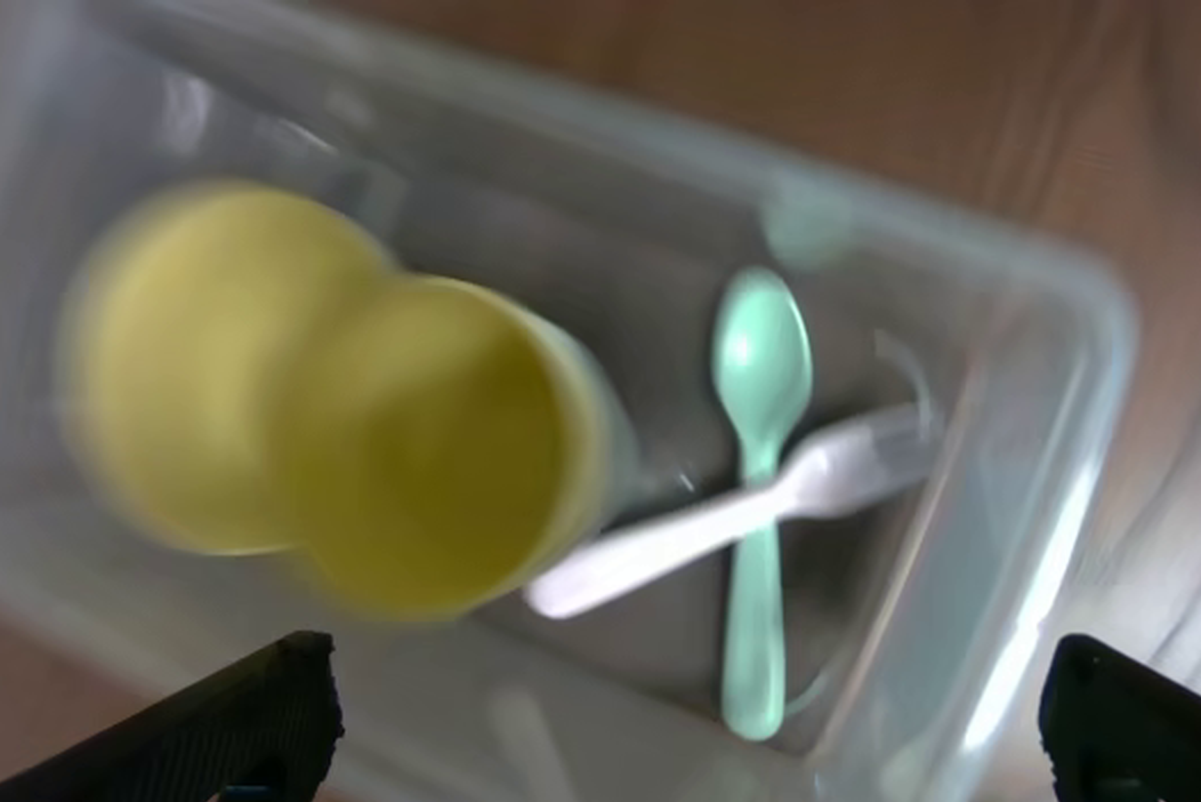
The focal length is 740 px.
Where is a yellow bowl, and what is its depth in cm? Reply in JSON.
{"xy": [229, 266], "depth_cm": 26.6}
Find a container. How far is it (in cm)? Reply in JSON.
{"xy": [539, 190], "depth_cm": 30.8}
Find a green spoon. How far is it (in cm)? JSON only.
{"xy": [761, 346], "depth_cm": 28.1}
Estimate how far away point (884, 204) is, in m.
0.282
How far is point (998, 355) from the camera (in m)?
0.272
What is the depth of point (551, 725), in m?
0.296
